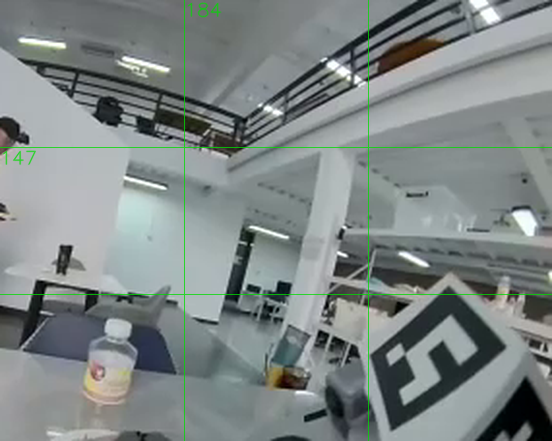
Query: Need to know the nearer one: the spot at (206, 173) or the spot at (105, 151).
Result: spot at (105, 151)
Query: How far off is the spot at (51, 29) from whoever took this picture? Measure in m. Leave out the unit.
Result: 5.23
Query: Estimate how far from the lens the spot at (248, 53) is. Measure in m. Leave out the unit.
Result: 6.02
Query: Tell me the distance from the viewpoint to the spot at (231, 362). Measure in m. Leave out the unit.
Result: 3.31
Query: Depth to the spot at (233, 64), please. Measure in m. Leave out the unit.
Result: 6.49
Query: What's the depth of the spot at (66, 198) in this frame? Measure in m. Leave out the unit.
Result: 2.44
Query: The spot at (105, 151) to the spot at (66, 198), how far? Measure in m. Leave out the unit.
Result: 0.65
